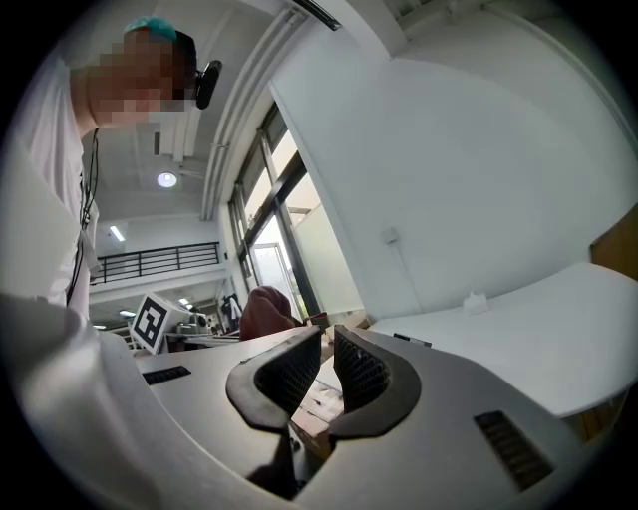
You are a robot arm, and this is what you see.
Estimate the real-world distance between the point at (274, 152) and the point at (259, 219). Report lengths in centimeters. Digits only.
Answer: 141.9
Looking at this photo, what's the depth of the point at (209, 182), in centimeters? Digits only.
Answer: 369.3
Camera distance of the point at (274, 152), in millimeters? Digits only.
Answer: 2657
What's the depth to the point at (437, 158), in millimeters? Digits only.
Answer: 604
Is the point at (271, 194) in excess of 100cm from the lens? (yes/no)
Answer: yes
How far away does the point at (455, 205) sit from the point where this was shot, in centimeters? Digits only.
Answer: 58.9
